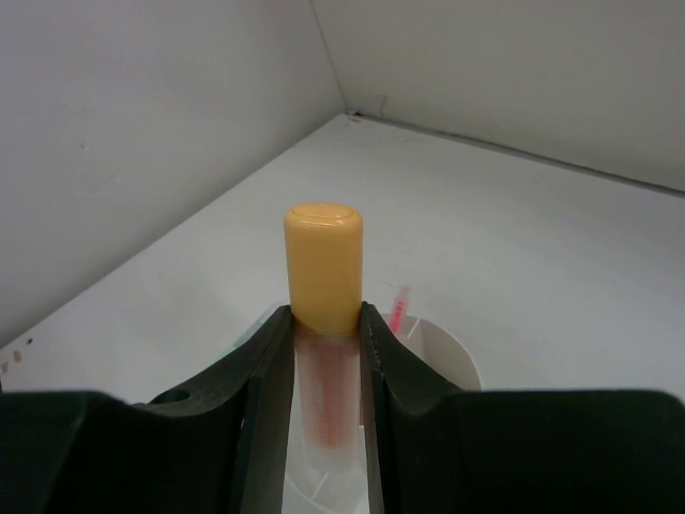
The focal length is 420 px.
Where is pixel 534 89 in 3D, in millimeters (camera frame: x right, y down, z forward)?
(242, -217, 533)

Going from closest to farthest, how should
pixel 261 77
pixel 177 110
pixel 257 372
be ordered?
1. pixel 257 372
2. pixel 177 110
3. pixel 261 77

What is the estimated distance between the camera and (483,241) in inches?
19.17

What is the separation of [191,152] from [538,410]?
2.486ft

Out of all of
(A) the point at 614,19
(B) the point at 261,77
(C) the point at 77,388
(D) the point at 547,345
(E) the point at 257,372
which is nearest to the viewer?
(E) the point at 257,372

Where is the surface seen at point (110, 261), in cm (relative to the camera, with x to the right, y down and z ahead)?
(-38.3, 0.3, 68.8)

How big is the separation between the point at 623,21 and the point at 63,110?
684mm

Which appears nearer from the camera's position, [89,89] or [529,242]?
[529,242]

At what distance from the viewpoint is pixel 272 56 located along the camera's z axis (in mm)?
744

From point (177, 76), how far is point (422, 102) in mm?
395

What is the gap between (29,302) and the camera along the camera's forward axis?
0.632 meters

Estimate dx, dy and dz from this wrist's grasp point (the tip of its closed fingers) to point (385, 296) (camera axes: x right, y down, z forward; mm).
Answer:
(51, 21, 322)

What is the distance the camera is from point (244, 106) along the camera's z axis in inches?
29.30

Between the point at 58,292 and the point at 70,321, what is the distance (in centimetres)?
7.8

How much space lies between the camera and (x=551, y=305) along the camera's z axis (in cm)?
40.3

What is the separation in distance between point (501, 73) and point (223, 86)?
1.446 feet

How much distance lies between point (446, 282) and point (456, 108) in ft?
1.081

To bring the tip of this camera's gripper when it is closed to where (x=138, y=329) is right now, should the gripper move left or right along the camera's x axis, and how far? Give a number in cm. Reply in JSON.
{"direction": "left", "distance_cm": 26.5}

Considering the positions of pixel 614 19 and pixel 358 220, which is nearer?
pixel 358 220

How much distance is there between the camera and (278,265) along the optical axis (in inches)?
22.13

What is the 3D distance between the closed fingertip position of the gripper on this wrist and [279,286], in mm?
389

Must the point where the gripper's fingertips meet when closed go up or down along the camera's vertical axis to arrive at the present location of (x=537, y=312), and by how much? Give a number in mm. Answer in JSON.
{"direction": "down", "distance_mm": 30}

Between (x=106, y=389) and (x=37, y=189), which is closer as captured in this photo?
(x=106, y=389)

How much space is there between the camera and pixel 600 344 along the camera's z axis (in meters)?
0.362

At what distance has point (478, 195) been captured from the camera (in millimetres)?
548

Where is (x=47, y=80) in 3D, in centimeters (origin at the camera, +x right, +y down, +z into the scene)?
(-39.4, -23.8, 55.4)

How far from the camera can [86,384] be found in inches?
19.93
